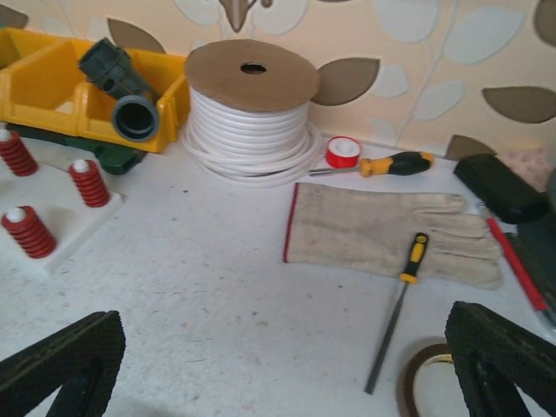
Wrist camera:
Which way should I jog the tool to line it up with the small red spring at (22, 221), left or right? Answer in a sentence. Relative to the gripper, the small red spring at (22, 221) is on the left.
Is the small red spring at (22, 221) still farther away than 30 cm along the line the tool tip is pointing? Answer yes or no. no
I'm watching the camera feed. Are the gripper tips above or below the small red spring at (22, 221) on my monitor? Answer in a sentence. In the camera image, the gripper tips are below the small red spring at (22, 221).
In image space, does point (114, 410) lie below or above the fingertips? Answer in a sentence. In the shot, point (114, 410) is below the fingertips.
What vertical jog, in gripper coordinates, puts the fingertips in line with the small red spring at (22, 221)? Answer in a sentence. For the arm to point straight at the small red spring at (22, 221), its up/down shift in gripper coordinates is 7.8 cm down.
